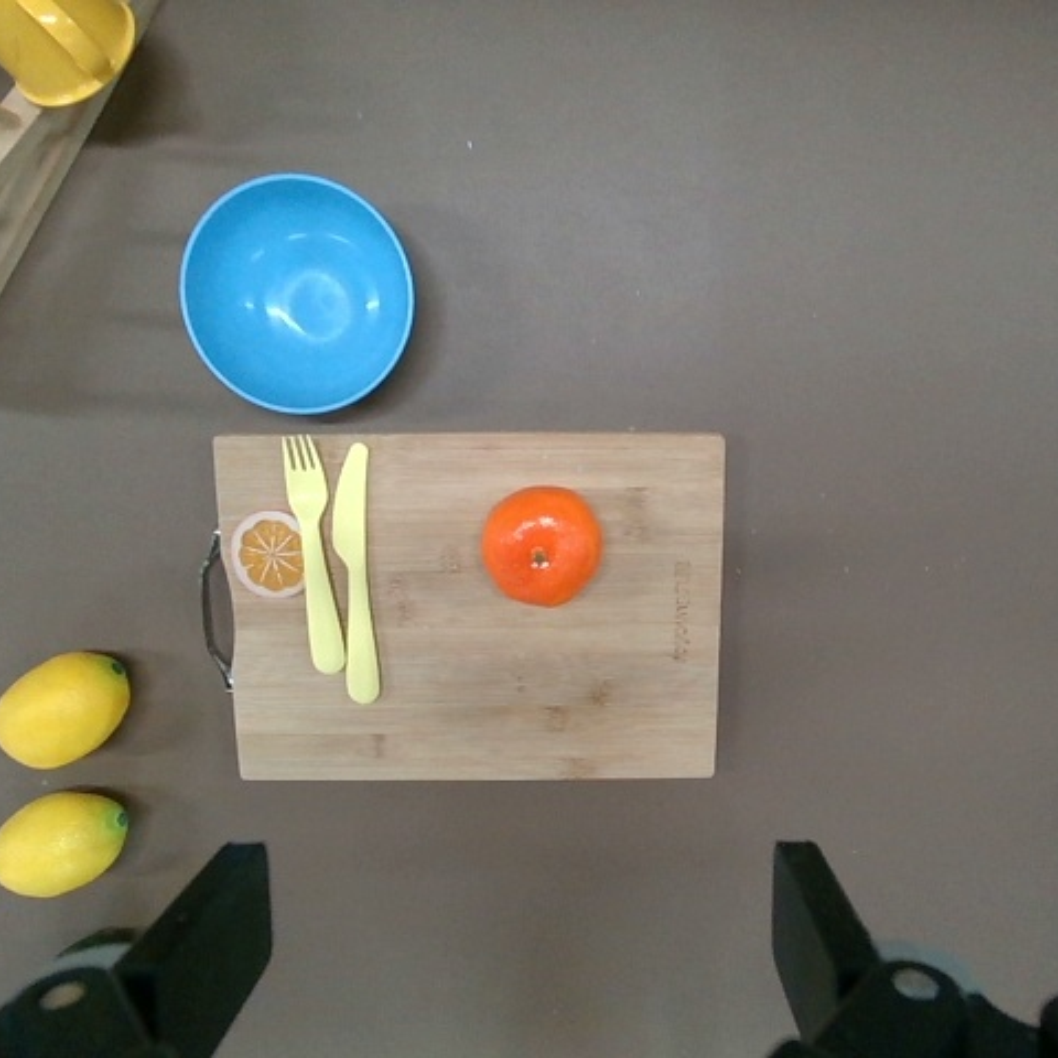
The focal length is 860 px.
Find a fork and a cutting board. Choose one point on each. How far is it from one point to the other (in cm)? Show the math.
Fork: at (309, 494), depth ≈ 54.5 cm
Cutting board: at (587, 688), depth ≈ 57.7 cm
Difference in the image plane ≈ 21.9 cm
Depth difference = 57.7 − 54.5 = 3.2 cm
Distance = √(difference in the image plane² + depth difference²) = √(21.9² + 3.2²) = 22.1 cm
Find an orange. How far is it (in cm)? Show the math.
Position in the image: (543, 530)
Edge pixels: (481, 545), (600, 545)
Span in the image = 600 − 481 = 119 px
Real span ≈ 7.1 cm
Depth = focal length × real span / span in the image = 860 × 7.1 / 119 = 51.3 cm
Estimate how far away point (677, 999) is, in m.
0.636
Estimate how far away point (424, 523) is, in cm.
55.5
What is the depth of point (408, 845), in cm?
61.0
